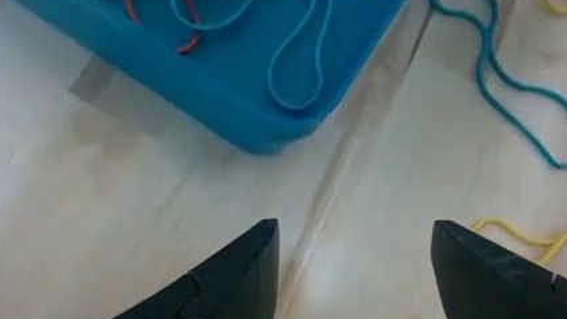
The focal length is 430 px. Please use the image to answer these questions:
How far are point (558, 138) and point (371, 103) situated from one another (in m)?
0.11

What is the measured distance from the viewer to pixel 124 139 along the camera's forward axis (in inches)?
7.59

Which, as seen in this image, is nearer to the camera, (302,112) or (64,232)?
(64,232)

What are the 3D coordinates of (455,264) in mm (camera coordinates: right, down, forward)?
(36, 22, 88)

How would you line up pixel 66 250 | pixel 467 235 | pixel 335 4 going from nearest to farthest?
pixel 467 235 < pixel 66 250 < pixel 335 4

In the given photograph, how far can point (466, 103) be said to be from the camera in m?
0.23

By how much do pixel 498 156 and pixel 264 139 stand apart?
0.13m

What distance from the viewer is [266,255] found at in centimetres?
8.7

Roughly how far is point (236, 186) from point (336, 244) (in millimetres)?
53

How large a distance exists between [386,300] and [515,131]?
4.72 inches

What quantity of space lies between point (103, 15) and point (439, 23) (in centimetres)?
17.5

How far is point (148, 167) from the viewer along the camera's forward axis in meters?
0.19

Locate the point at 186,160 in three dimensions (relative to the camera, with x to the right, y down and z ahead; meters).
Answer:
(-0.043, 0.001, 0.195)

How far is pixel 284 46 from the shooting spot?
0.709 ft

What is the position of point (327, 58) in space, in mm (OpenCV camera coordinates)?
(23, -51, 219)

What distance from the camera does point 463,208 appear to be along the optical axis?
0.21 m

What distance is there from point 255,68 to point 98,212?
9.5 cm

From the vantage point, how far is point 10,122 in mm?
187

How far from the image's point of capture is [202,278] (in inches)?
2.90

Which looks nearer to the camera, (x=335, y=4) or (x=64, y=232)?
(x=64, y=232)

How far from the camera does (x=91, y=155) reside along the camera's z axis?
189mm

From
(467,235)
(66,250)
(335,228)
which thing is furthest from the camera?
(335,228)

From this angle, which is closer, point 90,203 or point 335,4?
point 90,203
